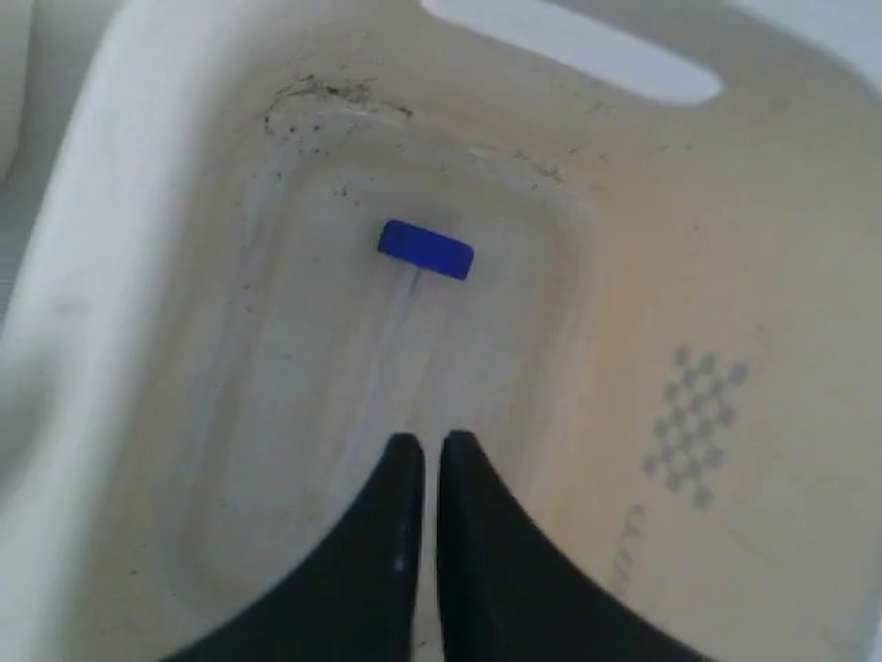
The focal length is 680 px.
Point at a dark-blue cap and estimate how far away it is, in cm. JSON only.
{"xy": [426, 250], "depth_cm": 25.1}
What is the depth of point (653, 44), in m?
0.150
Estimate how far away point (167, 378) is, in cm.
23.9
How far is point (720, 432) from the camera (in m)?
0.193
